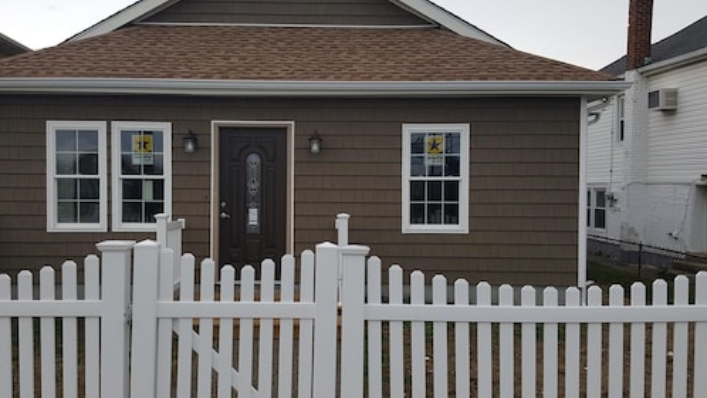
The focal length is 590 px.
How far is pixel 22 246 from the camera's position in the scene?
25.0ft

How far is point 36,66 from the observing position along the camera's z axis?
7.63m

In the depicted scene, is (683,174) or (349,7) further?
(683,174)

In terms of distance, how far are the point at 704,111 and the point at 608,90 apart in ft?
25.0

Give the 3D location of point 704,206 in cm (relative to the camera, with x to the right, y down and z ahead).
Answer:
(798, 17, 1377)

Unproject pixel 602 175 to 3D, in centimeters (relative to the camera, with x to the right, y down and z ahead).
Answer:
(713, -68, 1723)

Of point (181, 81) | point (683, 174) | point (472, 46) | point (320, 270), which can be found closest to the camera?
point (320, 270)

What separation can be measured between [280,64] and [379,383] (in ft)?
19.0

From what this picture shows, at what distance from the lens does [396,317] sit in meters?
3.04

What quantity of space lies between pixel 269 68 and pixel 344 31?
6.63 feet

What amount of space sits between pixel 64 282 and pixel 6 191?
552 centimetres

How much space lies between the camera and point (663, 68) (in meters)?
14.7

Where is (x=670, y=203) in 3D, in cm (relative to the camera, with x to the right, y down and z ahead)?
(757, 11, 1443)

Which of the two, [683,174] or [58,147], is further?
[683,174]

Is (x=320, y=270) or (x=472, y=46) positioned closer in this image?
(x=320, y=270)

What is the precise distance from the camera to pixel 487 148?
7.88m

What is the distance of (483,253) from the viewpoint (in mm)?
7961

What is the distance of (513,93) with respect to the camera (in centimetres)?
764

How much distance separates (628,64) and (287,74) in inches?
453

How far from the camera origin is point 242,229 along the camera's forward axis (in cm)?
799

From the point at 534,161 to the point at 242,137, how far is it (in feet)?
12.8

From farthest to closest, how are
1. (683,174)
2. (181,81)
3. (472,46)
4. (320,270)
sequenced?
(683,174) > (472,46) > (181,81) > (320,270)

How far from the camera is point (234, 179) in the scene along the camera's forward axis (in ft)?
26.0
